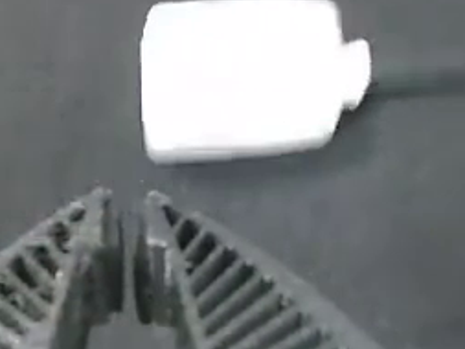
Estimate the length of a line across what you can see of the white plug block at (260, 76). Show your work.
Physical span ≈ 5.6 cm
Opposite edges: (142, 84), (369, 70)
Apparent span = √((369 - 142)² + (84 - 70)²) = 227 px
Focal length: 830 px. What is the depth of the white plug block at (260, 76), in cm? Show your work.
Depth = focal length · physical span / apparent span = 830 · 5.6 / 227 = 20.5 cm
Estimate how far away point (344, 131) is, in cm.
21.1
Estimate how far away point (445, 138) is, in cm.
20.4
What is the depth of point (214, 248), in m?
0.12
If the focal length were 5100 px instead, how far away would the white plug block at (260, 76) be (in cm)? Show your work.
Depth = focal length · physical span / apparent span = 5100 · 5.6 / 227 = 125.8 cm
